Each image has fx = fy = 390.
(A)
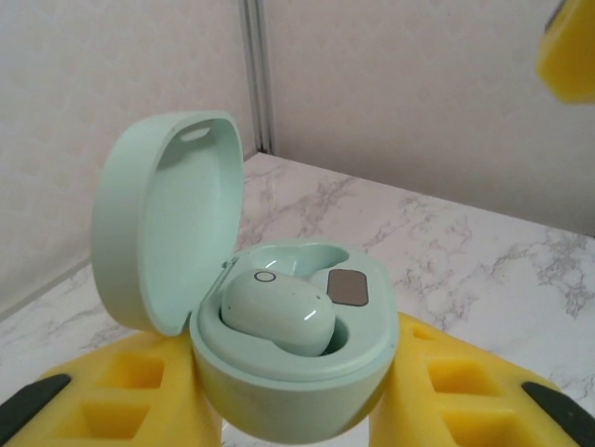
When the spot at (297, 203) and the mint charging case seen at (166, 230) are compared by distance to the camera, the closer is the mint charging case seen at (166, 230).
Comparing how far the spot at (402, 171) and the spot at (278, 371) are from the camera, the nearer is the spot at (278, 371).
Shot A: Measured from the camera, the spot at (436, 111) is 66.3 cm away.
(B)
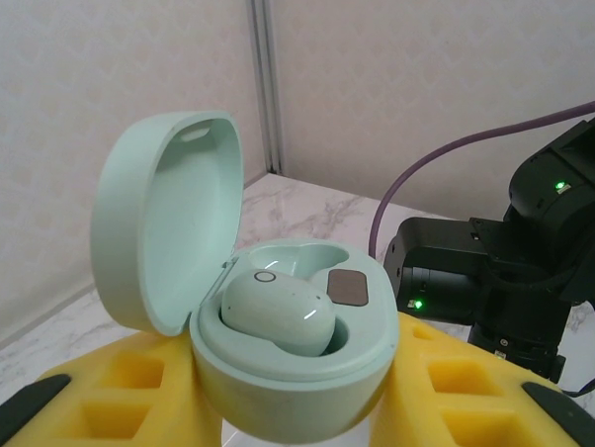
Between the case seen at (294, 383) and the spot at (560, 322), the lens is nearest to the case seen at (294, 383).
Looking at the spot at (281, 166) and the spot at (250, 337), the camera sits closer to the spot at (250, 337).
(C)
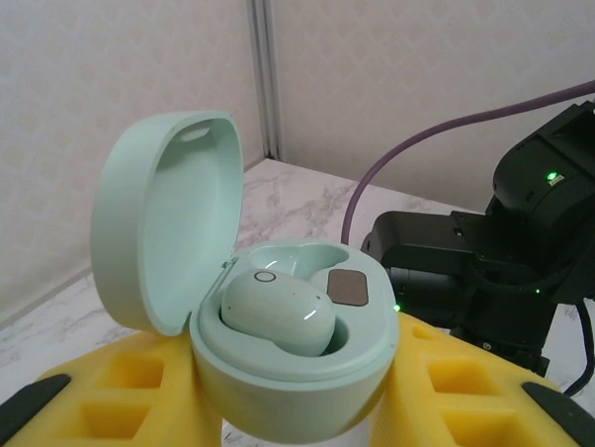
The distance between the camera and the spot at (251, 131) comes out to 86.2 cm.
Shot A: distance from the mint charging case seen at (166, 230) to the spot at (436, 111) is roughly 67.0 cm
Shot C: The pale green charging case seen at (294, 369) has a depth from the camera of 5.8 cm.
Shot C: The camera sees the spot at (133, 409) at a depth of 5.5 cm.
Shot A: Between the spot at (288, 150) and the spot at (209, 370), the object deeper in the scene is the spot at (288, 150).
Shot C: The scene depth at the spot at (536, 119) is 59.6 cm.
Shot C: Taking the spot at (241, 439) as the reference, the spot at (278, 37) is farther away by 41.1 cm.
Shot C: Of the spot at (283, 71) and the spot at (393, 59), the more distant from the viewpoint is the spot at (283, 71).
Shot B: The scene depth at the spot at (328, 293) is 7.9 cm.
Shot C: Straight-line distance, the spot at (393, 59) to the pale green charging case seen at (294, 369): 71.0 cm.
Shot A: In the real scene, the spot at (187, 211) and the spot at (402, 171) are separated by 71.4 cm, point to point.
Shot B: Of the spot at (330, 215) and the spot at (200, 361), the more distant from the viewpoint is the spot at (330, 215).
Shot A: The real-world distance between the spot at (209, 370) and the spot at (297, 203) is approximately 61.8 cm.
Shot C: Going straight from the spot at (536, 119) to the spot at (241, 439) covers 60.6 cm.
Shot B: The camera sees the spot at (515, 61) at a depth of 57.6 cm.
